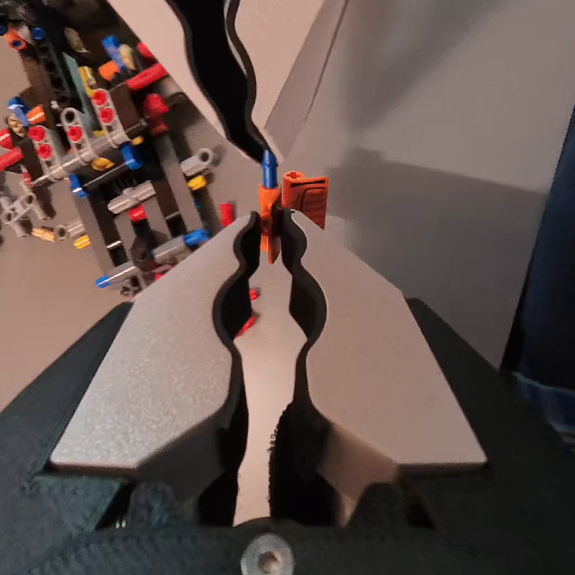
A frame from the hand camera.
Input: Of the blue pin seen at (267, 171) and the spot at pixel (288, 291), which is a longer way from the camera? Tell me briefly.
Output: The farther one is the spot at pixel (288, 291).
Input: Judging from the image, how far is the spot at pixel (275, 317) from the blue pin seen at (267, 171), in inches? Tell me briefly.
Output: Estimated: 3.0 inches.
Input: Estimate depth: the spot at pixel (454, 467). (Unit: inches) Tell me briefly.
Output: About 2.6 inches from the camera.
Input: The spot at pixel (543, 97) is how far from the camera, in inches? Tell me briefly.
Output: Approximately 6.3 inches.
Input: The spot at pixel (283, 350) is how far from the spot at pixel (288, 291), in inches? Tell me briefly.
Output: Just about 1.0 inches.
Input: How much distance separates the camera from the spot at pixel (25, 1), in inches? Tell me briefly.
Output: That's 6.7 inches.
